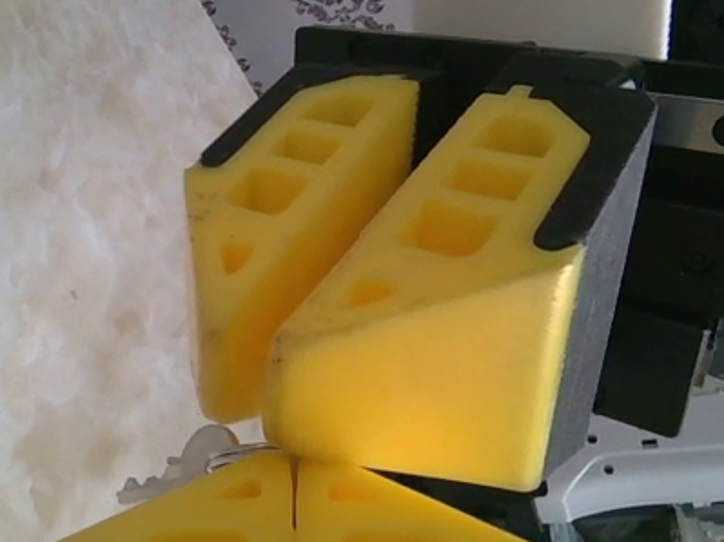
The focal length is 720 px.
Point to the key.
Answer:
(189, 457)

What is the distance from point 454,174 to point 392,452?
0.126ft

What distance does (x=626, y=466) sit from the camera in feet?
1.37

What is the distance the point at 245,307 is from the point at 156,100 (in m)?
0.39

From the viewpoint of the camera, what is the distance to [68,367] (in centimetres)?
32.0

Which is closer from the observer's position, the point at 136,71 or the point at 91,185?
the point at 91,185

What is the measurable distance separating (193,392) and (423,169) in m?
0.33

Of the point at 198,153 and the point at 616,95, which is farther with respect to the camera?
the point at 198,153

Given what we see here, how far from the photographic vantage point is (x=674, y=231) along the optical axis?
134 mm

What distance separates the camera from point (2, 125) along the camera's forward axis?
31.5 centimetres

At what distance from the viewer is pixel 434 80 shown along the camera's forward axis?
0.416 ft

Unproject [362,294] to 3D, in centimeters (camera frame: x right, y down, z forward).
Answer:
(0.0, 0.3, 8.5)

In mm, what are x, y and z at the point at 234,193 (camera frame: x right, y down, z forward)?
(-19, -11, 103)

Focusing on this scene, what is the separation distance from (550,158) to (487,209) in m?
0.01

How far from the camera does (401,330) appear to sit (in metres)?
0.08

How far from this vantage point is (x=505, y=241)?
0.09 meters

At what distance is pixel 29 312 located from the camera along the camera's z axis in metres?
0.31

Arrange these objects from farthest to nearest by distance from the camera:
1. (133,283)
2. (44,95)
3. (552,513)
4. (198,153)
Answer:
(198,153)
(552,513)
(133,283)
(44,95)
